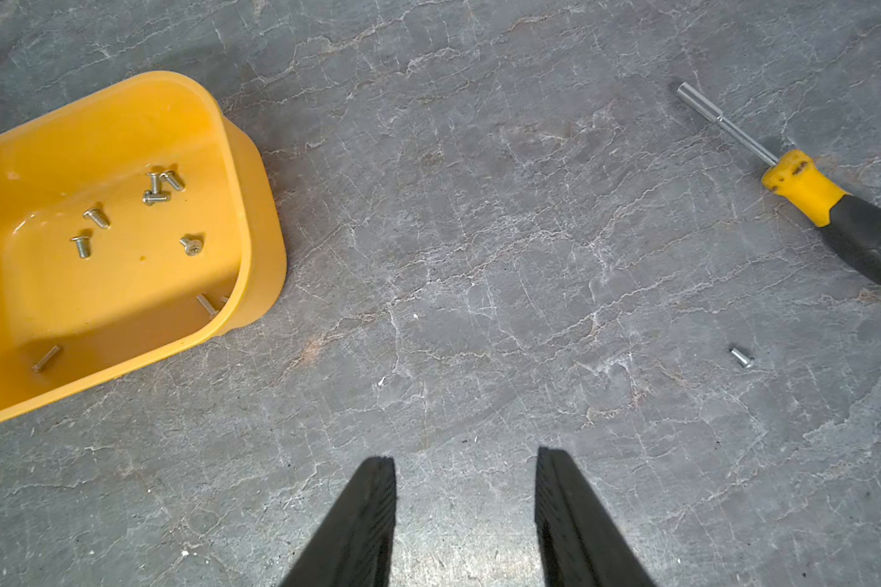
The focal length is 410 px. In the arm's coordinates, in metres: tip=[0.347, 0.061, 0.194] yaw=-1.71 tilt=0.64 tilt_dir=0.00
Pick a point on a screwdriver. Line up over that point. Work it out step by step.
Screwdriver: at (864, 232)
Going straight down, the gripper lands at: (496, 386)
Gap right in the picture ≈ 0.214 m
Gap up in the picture ≈ 0.088 m
Picture right, in the arm's axes = (cos(yaw), sin(yaw)) = (cos(-1.71), sin(-1.71)) = (-0.139, -0.990)
Picture up, in the arm's axes = (-sin(yaw), cos(yaw)) = (0.990, -0.139)
Move = gap right × picture right + gap up × picture up = 0.214 × (-0.139, -0.990) + 0.088 × (0.990, -0.139) = (0.057, -0.224) m
Goal = tip + move = (0.347, 0.061) + (0.057, -0.224) = (0.404, -0.163) m
Length of the move = √(0.057² + (-0.224)²) = 0.231 m
Already lined up (within 0.02 m)? 0.231 ≥ 0.02, so no
